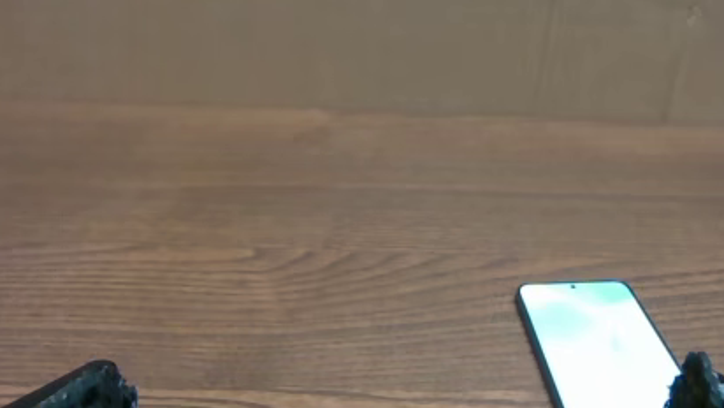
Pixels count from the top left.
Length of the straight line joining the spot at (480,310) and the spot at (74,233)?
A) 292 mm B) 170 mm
A
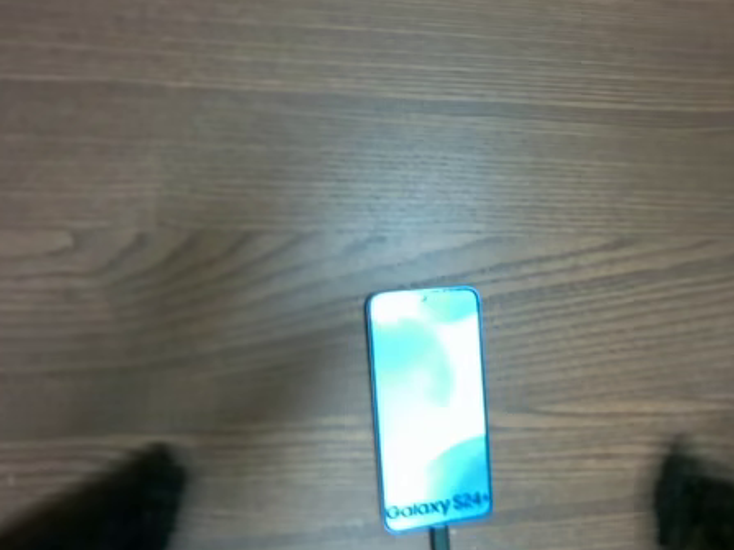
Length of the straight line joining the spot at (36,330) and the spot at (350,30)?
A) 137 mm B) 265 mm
B
